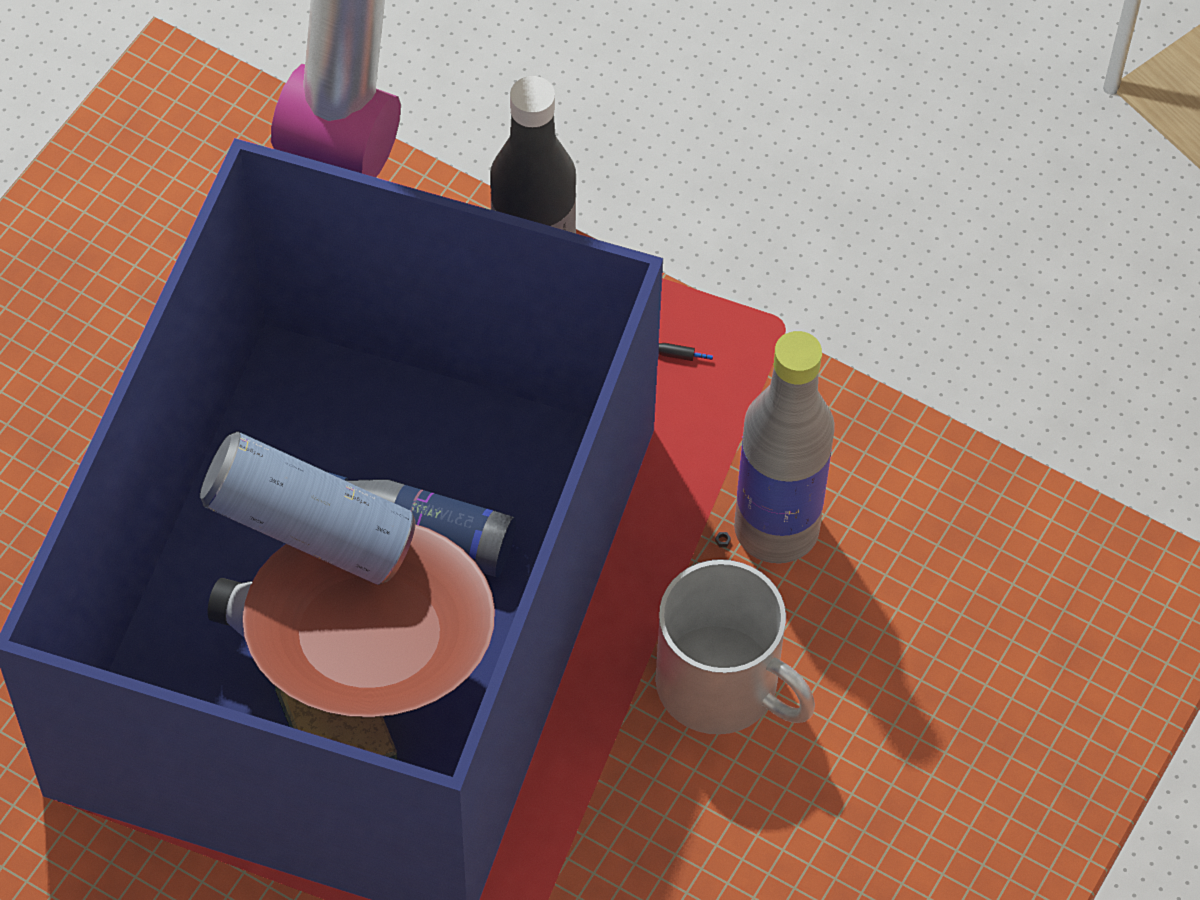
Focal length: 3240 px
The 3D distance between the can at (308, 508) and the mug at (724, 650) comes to one foot.
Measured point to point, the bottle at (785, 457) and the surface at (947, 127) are five feet apart.
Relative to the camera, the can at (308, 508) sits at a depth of seven feet.
